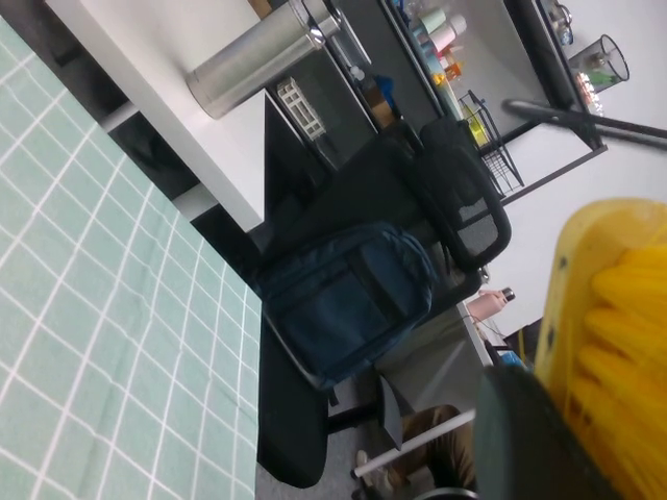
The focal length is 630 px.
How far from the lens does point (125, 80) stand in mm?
799

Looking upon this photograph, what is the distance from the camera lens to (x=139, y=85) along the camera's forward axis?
80.2 centimetres
